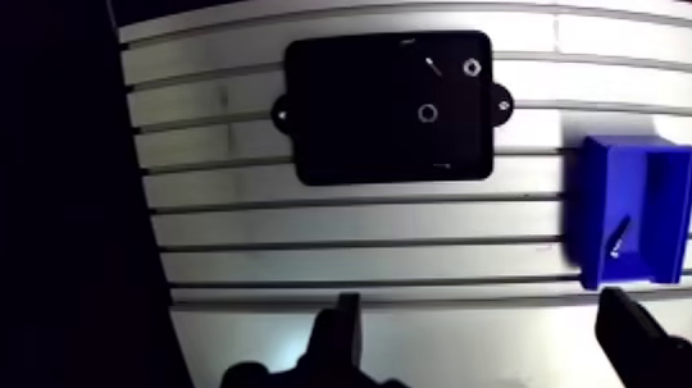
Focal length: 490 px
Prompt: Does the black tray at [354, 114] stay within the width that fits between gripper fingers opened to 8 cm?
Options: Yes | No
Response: No

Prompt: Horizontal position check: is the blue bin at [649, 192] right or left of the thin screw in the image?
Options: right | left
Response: right

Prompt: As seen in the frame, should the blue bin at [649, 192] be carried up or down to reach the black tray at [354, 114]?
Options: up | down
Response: up

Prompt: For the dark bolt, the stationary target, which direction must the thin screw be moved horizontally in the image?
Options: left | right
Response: right

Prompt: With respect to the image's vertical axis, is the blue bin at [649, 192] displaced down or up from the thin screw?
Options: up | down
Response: down

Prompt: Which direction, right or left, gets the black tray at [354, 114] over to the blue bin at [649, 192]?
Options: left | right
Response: right

